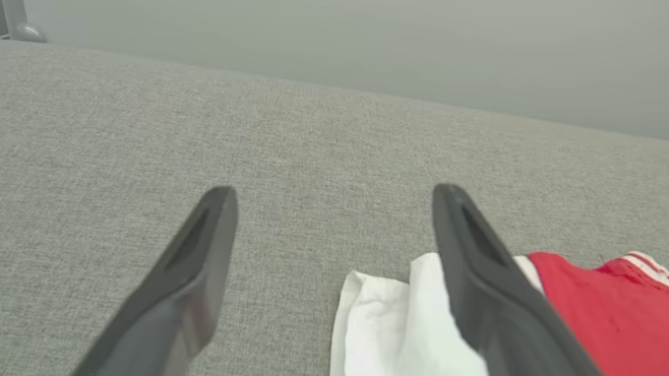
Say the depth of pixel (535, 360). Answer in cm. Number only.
6.8
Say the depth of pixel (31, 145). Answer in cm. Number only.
27.5
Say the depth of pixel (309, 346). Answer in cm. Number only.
21.4
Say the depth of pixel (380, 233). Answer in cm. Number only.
27.2
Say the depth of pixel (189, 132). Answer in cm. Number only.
31.0
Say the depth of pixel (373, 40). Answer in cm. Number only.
61.4
